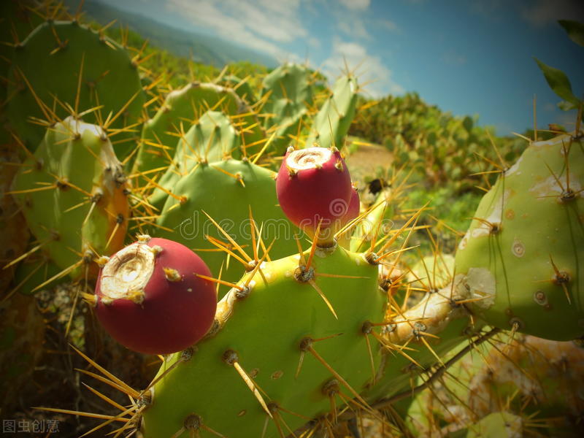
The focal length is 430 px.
Report the point-to-point distance between the spot at pixel (283, 239) and the ripe fruit seen at (155, 297). Reply in plain English. 16.8 cm
What's the distance to the cactus seen at (74, 196) from the camera position? Reply in plain English. I'd estimate 31.9 cm.
The spot at pixel (54, 150) nearer to the lens than the spot at pixel (140, 342)? No
Which one is deeper in the image, the spot at pixel (283, 239) or the spot at pixel (141, 277)? Reply in plain English. It's the spot at pixel (283, 239).
Q: distance between the spot at pixel (141, 277) and the cactus seen at (74, 196)? Reply in plain English. 19.2 cm or so.
I want to know how far the ripe fruit seen at (155, 297) is from the camera. Reply in plain English. It's about 16.0 cm away.
Distance between the spot at pixel (54, 150) and the spot at pixel (140, 342) please
Reply in plain English. They're about 23.3 cm apart.
